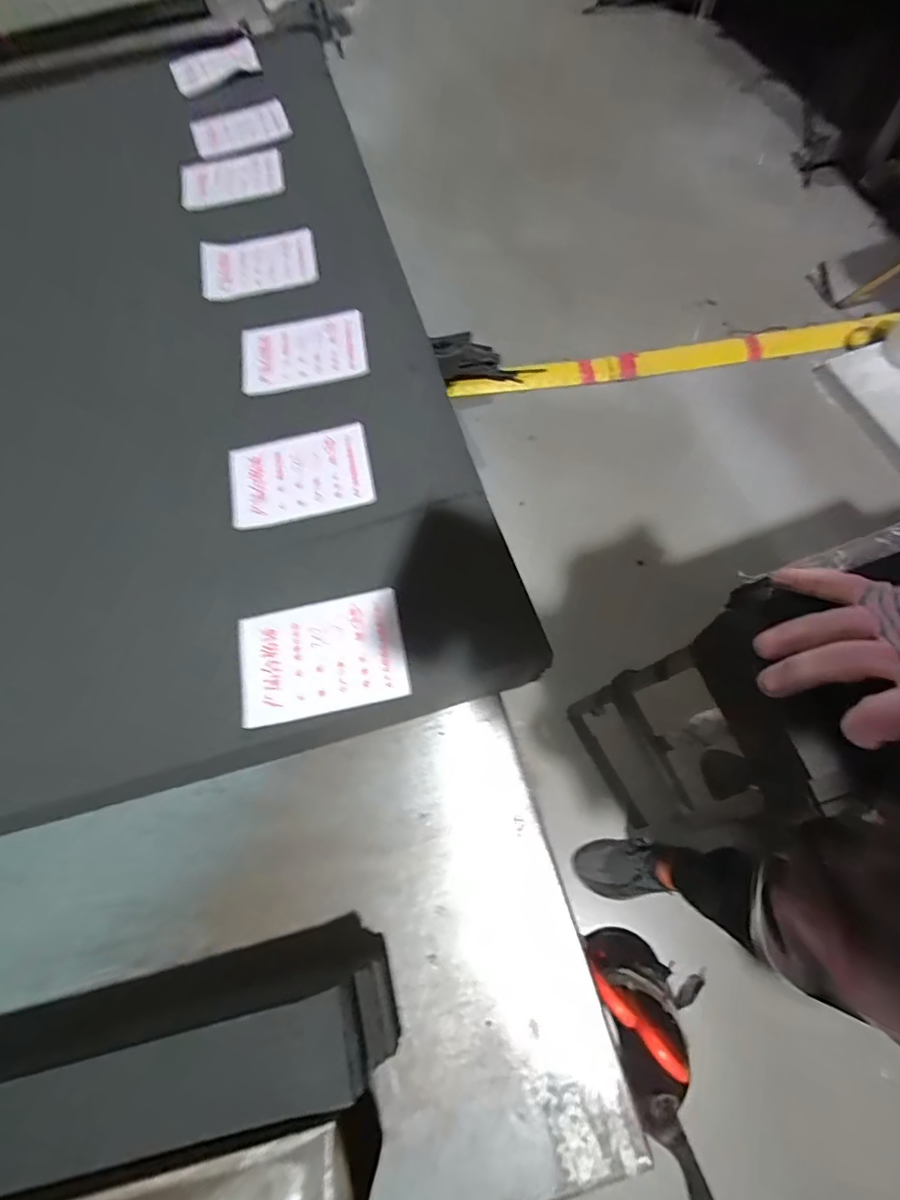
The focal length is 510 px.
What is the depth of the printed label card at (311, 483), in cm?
39.4
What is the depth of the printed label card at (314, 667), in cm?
33.5
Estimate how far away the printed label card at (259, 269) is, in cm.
49.4
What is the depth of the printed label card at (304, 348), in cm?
44.5
